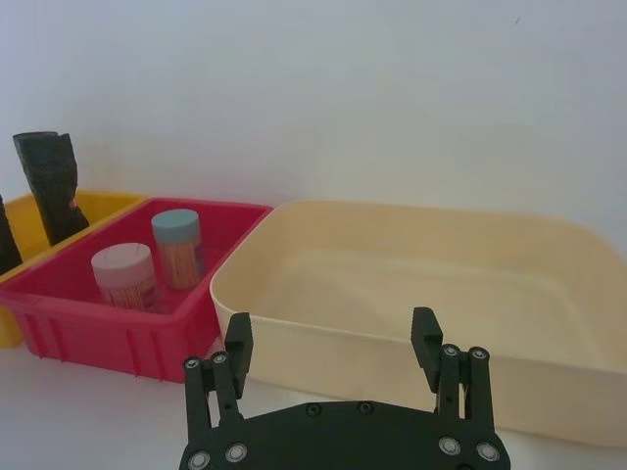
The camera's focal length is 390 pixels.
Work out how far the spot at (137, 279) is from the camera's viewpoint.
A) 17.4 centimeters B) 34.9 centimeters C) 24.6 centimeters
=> B) 34.9 centimeters
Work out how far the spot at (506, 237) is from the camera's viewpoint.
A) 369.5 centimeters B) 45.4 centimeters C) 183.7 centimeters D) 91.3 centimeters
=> B) 45.4 centimeters
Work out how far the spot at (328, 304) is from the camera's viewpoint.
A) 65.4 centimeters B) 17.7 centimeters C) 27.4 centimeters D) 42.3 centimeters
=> D) 42.3 centimeters
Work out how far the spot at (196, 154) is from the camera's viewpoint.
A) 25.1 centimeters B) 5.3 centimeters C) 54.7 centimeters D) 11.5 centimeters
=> C) 54.7 centimeters
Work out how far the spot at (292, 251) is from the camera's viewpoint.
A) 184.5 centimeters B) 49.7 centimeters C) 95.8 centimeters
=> B) 49.7 centimeters
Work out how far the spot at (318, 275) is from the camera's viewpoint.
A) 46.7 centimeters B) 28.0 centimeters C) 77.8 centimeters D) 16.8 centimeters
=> A) 46.7 centimeters
